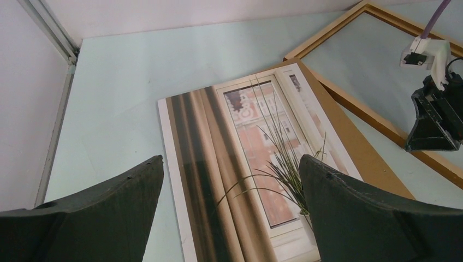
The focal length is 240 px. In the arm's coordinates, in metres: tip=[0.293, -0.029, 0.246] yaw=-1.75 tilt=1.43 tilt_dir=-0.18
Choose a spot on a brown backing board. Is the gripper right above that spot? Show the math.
Brown backing board: pixel (377, 173)
Going straight down, the gripper lands at: (235, 229)
Error right in the image ~ 0.239 m
Error up in the image ~ 0.086 m
Image right, in the arm's axes = (cos(yaw), sin(yaw)) = (cos(-1.75), sin(-1.75)) = (-0.178, -0.984)
Image up, in the arm's axes = (-sin(yaw), cos(yaw)) = (0.984, -0.178)
Move = error right * image right + error up * image up = 0.239 * (-0.178, -0.984) + 0.086 * (0.984, -0.178) = (0.042, -0.250) m
Target = tip + move = (0.293, -0.029) + (0.042, -0.250) = (0.335, -0.279) m
Length of the move = sqrt(0.042**2 + (-0.250)**2) = 0.254 m
Lined up (within 0.02 m)? 0.254 >= 0.02, so no
